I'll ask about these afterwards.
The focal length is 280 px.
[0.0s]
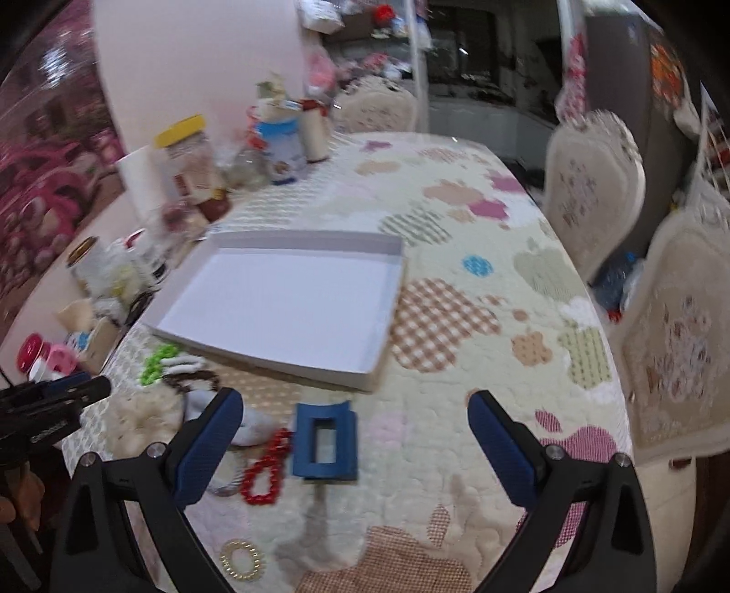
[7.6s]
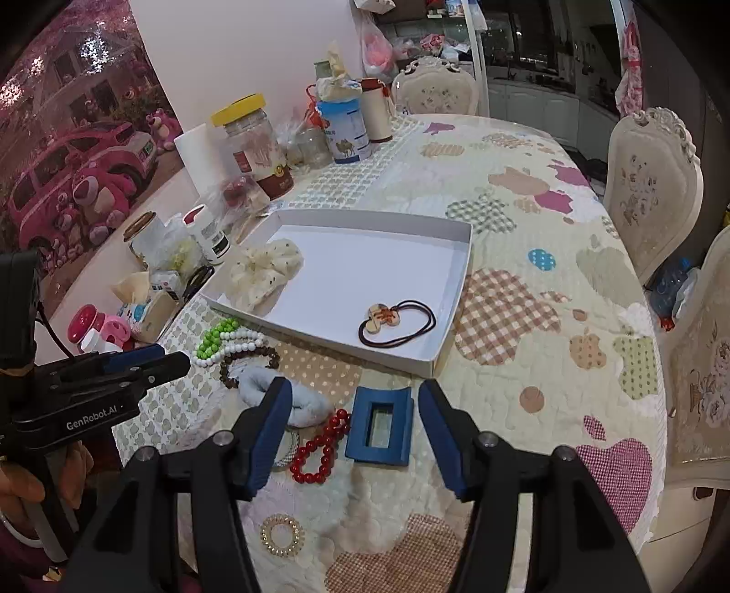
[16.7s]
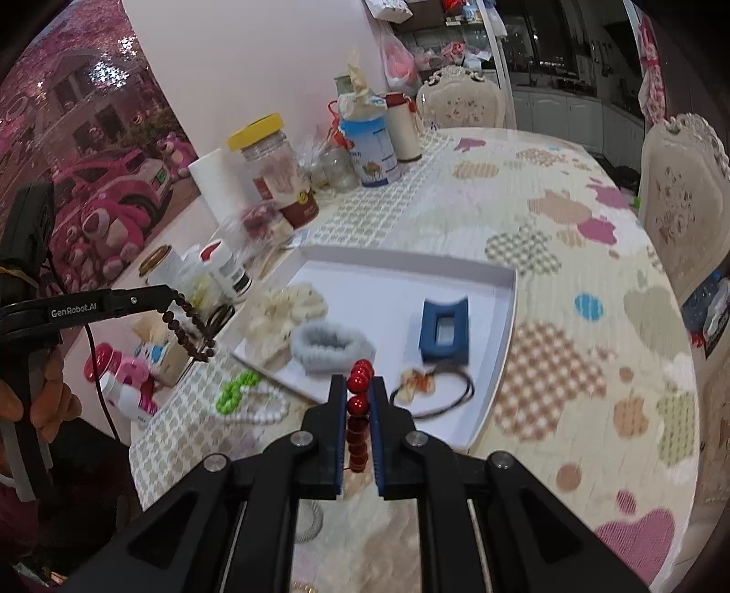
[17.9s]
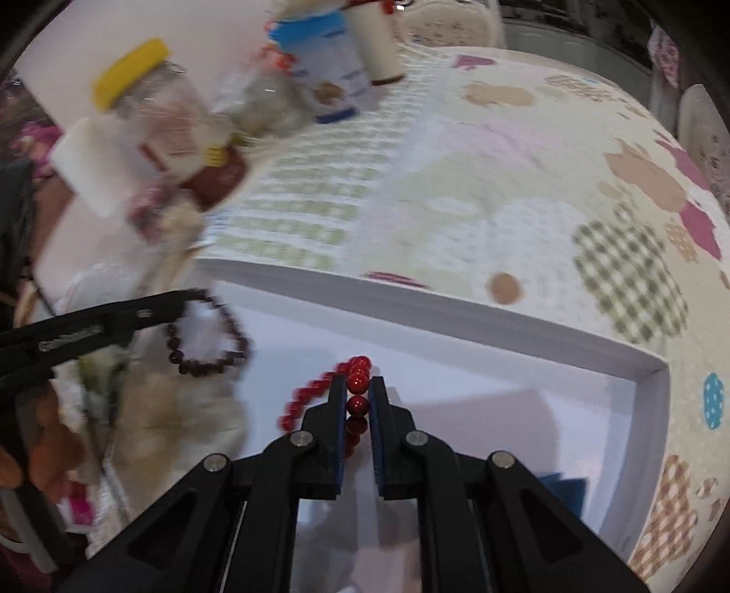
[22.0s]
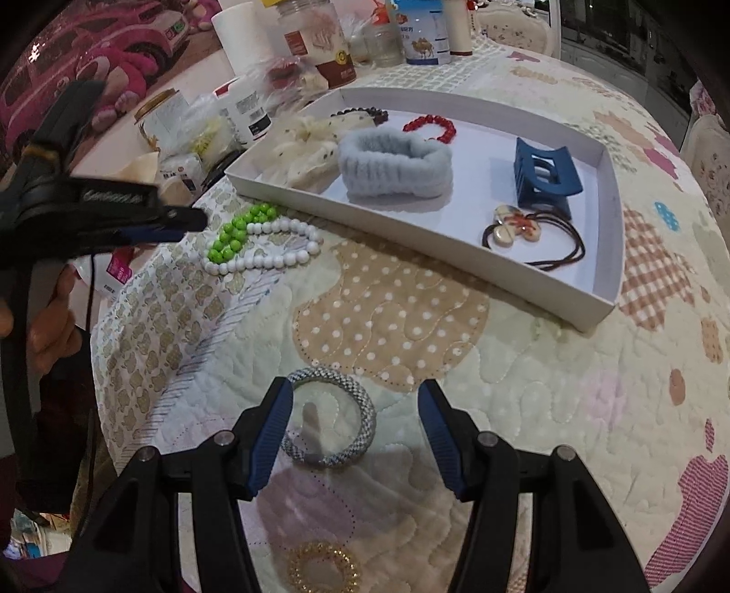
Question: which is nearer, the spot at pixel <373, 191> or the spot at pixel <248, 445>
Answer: the spot at pixel <248, 445>

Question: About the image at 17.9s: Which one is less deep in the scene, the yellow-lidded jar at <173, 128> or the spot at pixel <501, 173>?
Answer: the spot at pixel <501, 173>

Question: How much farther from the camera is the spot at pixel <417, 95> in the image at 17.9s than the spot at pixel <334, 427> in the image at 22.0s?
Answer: 164 millimeters

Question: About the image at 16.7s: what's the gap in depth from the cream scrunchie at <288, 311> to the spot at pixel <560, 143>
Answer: 187 millimeters

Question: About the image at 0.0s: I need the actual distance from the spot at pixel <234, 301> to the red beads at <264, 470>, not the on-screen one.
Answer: 229 millimeters

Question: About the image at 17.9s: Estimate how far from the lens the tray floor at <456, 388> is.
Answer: 131 millimeters

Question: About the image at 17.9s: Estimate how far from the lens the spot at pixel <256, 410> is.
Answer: 162 millimeters

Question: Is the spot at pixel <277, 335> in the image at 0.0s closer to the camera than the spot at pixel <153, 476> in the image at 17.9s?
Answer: nope

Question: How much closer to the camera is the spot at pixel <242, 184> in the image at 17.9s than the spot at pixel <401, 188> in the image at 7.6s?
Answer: 154 millimeters

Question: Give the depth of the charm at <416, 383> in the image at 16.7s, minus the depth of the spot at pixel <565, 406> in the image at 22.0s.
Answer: 144 millimeters

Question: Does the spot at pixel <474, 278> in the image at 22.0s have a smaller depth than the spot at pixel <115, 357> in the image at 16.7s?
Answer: yep

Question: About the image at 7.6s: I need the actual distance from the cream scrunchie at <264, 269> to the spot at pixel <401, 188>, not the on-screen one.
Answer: 295 millimeters

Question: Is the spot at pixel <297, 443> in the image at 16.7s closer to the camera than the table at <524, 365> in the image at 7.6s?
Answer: yep

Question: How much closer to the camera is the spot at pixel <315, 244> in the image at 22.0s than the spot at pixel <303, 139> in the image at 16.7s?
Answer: 488 millimeters

